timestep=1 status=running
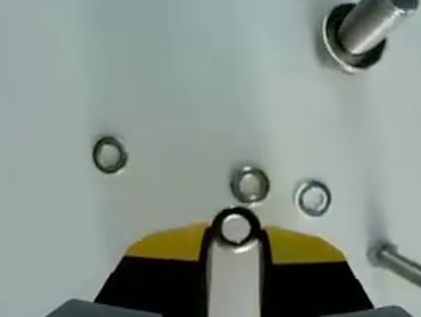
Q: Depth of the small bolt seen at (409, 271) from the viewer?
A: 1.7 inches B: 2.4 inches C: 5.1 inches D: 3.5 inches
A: C: 5.1 inches
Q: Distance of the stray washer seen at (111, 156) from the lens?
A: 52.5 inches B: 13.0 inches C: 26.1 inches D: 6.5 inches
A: D: 6.5 inches
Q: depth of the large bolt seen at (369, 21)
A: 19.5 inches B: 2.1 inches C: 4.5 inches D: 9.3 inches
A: C: 4.5 inches
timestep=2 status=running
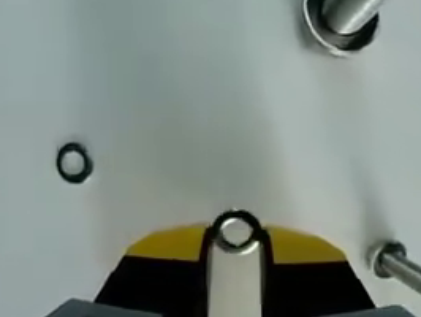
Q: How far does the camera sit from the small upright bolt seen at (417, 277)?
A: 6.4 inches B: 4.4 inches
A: B: 4.4 inches
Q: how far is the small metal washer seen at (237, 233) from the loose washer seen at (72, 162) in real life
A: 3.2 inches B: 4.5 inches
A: A: 3.2 inches
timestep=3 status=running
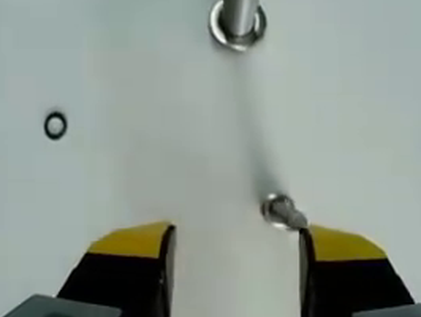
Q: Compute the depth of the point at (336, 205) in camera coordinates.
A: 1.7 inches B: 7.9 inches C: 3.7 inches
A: B: 7.9 inches
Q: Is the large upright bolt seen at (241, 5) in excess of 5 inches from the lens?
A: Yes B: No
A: A: Yes
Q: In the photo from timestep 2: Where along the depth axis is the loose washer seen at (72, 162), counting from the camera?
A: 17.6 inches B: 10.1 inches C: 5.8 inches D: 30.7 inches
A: C: 5.8 inches
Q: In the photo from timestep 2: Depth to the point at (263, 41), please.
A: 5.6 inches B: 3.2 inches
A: A: 5.6 inches
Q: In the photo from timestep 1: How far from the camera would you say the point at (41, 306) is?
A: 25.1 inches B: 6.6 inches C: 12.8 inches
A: B: 6.6 inches
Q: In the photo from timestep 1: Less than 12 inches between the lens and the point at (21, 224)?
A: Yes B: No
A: A: Yes
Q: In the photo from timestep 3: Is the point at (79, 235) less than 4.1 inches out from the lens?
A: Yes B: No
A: B: No
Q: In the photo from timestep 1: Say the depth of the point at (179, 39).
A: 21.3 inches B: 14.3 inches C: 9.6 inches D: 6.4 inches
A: D: 6.4 inches
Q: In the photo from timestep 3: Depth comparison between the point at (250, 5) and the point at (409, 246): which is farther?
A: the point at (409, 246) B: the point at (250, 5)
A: A: the point at (409, 246)
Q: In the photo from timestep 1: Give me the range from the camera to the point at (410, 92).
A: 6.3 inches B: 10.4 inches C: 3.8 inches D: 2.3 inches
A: A: 6.3 inches
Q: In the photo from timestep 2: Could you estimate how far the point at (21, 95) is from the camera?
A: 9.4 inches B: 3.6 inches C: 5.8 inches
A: C: 5.8 inches
